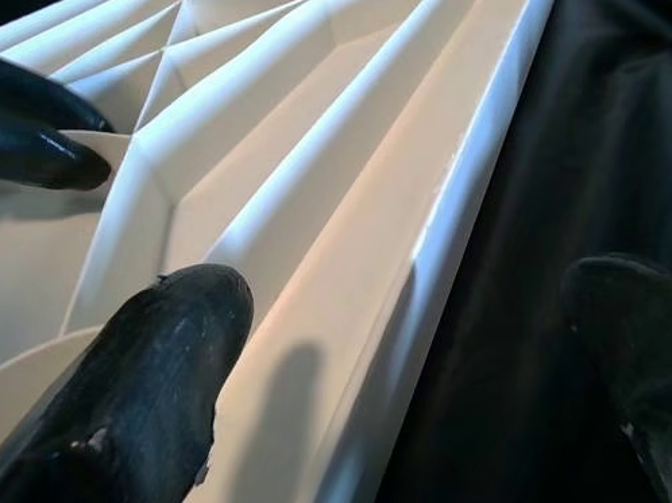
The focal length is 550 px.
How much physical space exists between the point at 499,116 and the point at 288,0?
14.6 cm

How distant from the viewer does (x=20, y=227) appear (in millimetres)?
225

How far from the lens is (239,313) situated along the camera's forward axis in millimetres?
93

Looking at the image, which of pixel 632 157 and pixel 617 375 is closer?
pixel 617 375

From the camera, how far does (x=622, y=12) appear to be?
0.927 feet

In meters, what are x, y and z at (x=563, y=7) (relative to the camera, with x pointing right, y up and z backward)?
(0.134, 0.144, -0.306)

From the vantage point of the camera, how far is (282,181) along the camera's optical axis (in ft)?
0.58

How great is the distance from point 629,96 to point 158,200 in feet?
0.65

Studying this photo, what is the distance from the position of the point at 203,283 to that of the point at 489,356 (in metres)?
0.09

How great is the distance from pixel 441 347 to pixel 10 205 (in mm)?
202

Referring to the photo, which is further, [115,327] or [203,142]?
[203,142]

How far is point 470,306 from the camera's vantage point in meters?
0.16

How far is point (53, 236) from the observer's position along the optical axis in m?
0.21

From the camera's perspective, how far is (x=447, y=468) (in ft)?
0.42

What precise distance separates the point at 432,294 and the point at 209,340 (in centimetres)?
8.1

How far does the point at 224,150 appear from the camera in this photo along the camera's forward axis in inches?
9.21

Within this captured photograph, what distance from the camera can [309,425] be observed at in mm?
138

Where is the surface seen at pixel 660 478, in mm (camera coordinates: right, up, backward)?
(45, -31, -73)

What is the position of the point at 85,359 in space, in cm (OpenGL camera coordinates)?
(-3.0, -1.3, -6.7)

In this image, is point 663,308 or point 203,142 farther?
point 203,142

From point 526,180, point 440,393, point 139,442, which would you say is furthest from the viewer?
point 526,180

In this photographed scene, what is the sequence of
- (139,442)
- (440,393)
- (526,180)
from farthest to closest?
(526,180), (440,393), (139,442)

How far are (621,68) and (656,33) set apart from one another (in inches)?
1.47
